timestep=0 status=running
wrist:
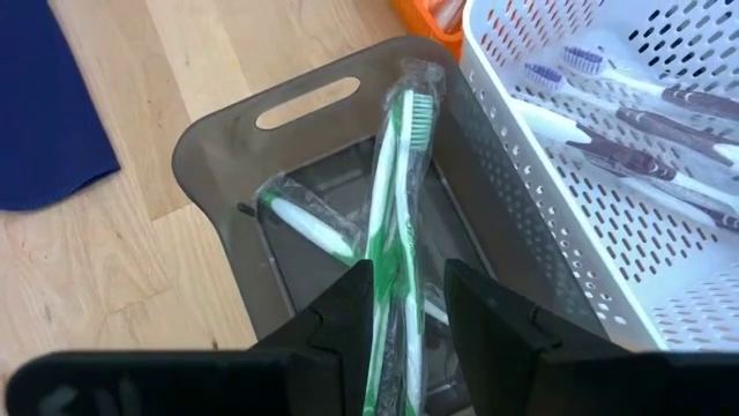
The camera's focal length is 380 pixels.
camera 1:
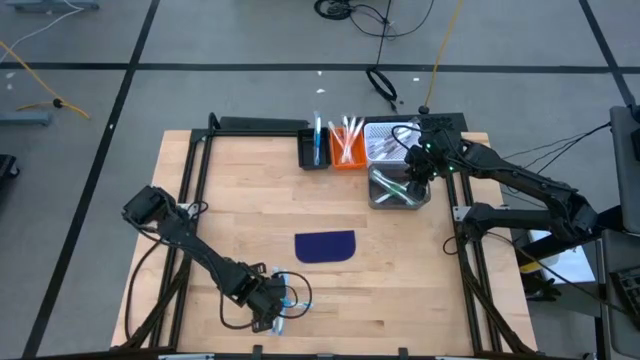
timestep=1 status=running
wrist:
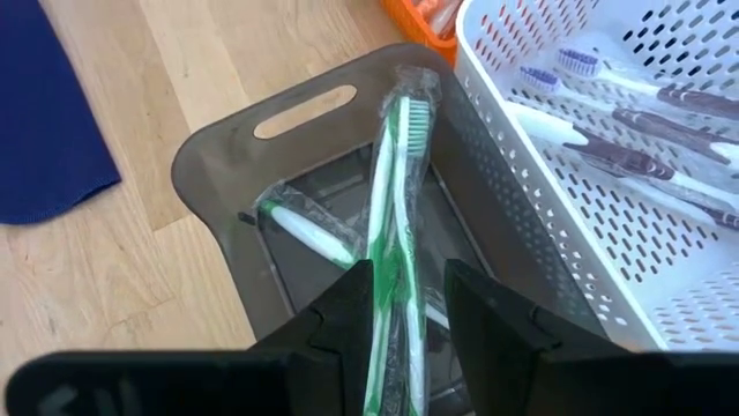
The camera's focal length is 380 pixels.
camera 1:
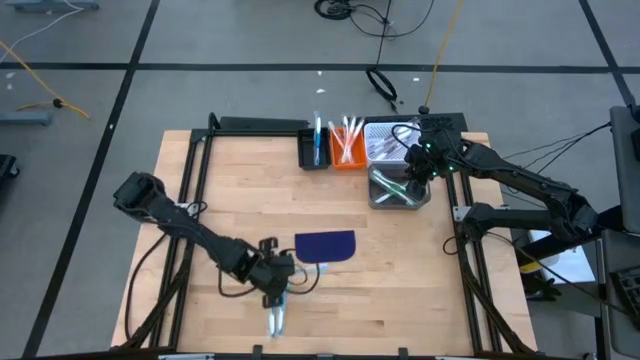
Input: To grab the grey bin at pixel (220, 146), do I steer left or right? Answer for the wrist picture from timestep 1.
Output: Left.
